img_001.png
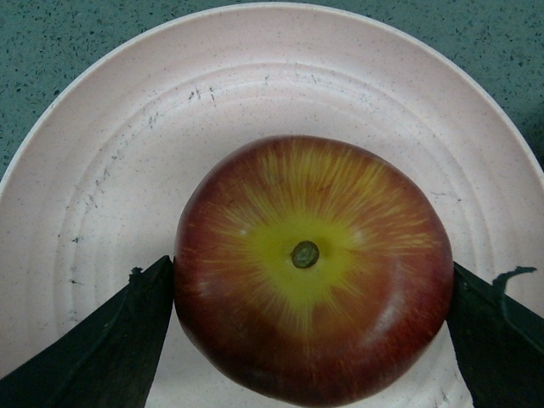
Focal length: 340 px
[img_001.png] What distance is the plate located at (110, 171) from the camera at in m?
0.15

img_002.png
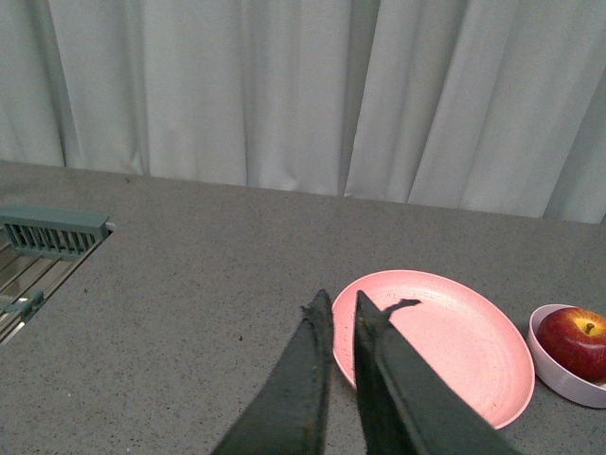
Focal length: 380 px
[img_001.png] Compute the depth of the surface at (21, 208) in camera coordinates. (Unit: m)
0.13

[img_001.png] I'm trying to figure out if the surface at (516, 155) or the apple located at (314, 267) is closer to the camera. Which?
apple located at (314, 267)

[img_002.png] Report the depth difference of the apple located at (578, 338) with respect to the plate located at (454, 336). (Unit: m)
-0.07

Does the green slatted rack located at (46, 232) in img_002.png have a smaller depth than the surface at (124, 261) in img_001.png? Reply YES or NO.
NO

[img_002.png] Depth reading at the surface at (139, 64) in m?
0.68

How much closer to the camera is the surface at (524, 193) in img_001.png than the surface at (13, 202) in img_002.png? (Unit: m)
0.55

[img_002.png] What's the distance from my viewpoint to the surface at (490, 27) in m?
0.57

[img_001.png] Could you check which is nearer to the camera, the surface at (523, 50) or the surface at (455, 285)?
surface at (455, 285)

